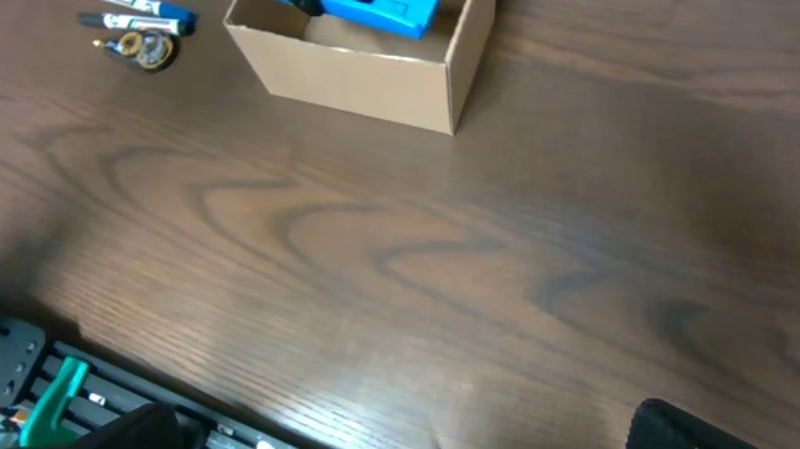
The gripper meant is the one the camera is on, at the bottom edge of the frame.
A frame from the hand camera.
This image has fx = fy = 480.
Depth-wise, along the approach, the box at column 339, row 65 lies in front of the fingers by 34.1 cm.
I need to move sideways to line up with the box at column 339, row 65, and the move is 5.0 cm to the left.
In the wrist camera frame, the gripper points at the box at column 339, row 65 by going up.
